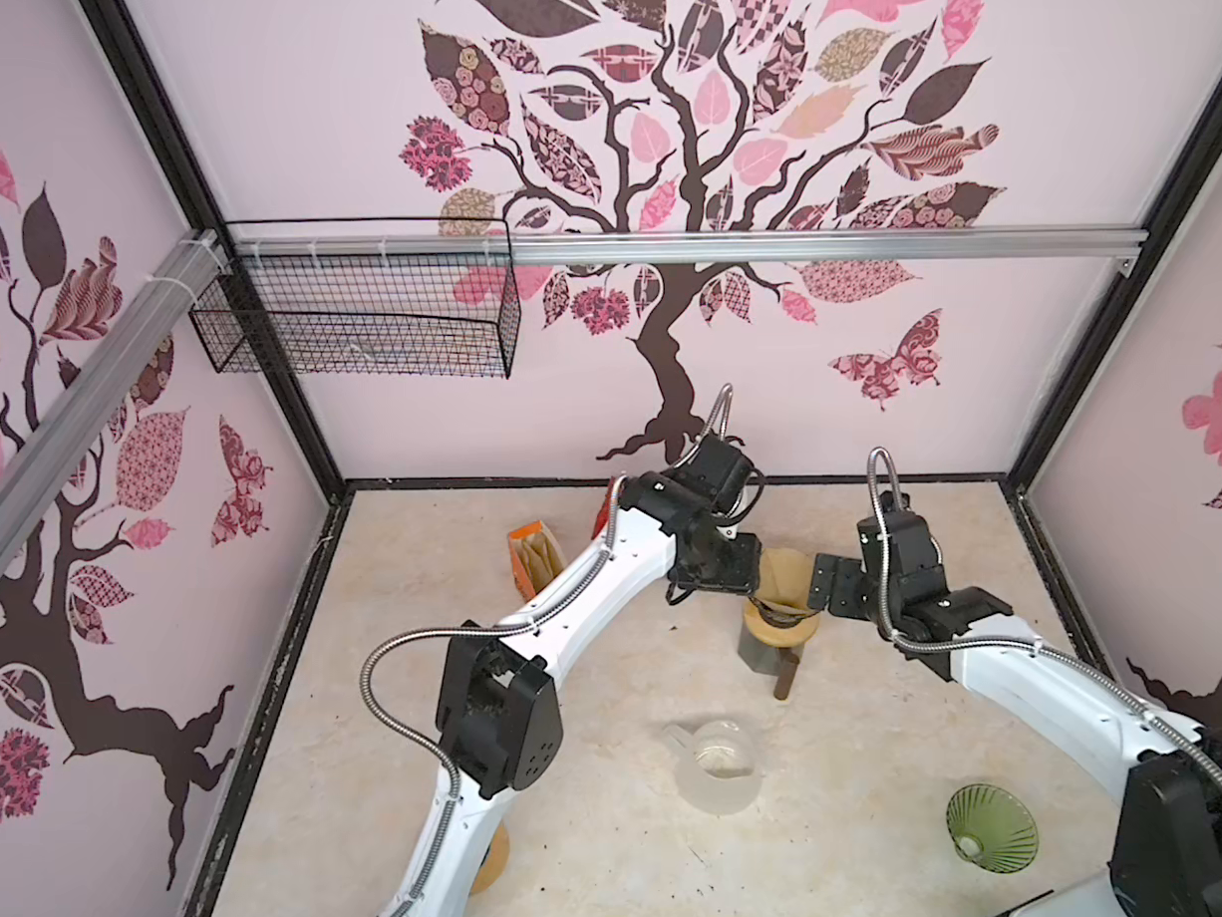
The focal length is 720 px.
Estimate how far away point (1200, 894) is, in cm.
43.8
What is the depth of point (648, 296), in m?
1.030
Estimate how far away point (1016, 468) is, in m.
1.253
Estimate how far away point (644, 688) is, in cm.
98.6
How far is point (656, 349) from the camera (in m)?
1.100
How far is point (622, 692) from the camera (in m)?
0.984
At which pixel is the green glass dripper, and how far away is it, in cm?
(990, 827), 84.4 cm
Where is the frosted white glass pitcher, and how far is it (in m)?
(719, 768), 0.916 m
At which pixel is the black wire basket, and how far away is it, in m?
(320, 299), 0.963 m
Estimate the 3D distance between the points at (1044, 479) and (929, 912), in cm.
76.8
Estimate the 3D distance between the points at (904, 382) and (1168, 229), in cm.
37.5
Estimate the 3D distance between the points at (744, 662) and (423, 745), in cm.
53.6
